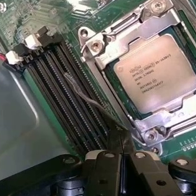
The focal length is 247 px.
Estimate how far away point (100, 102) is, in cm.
17.5
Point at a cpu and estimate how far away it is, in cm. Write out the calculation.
Pixel: (159, 73)
Edge pixels: (125, 90), (186, 56)
Apparent size = sqrt((186 - 125)^2 + (90 - 56)^2) = 70 px
Real size: about 4.3 cm
Depth = focal length * real size / apparent size = 247 * 4.3 / 70 = 15.2 cm
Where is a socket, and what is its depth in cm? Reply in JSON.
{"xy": [163, 4], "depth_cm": 14.1}
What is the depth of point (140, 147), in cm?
17.2
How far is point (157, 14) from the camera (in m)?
0.15
